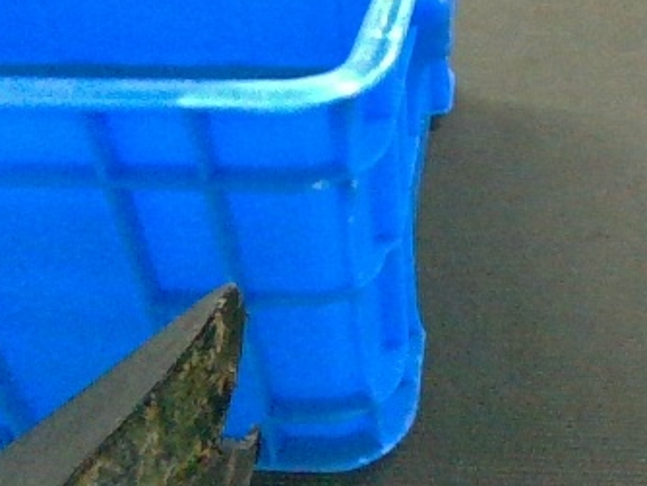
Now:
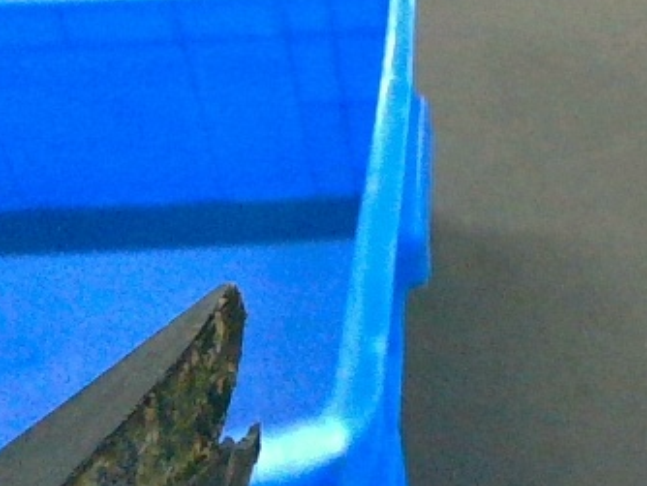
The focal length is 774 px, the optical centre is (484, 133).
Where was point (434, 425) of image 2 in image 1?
[447, 252]
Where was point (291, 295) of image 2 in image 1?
hidden
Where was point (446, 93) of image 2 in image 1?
[479, 3]
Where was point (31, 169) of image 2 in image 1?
[71, 18]
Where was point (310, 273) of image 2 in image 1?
hidden
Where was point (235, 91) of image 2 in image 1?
out of view
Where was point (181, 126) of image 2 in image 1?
out of view
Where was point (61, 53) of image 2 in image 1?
out of view
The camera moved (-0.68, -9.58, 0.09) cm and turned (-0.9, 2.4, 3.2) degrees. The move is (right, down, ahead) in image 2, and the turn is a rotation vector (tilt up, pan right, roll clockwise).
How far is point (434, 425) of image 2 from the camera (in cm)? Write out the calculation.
In image 1: (447, 252)
Lens distortion: small
Corrected for the turn = (447, 252) rotated by (0.9, -2.4, -3.2) degrees = (421, 243)
Disparity in y = 243 − 425 = -182 px
Pixels from centre = 243 − 133 = 110 px
Depth = (focal length × move down − pixels from centre × move ahead) ÷ disparity = (774 × (-9.58) − 110 × 0.09) ÷ (-182) = (-7414.92 − 9.9) ÷ (-182) = -7424.82 ÷ (-182) = 40.8 cm
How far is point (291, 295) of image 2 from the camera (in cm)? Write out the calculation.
In image 1: hidden, so can't triangulate
Depth by eye ≈ 47.0 cm
